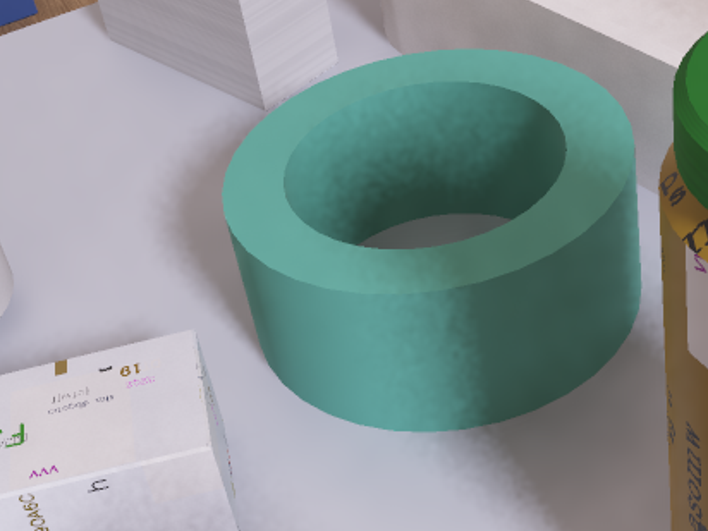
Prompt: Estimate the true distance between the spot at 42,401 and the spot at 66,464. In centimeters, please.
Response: 2.5

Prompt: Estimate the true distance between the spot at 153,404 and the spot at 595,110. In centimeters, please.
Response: 14.4

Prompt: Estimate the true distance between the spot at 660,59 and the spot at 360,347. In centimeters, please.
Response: 12.2

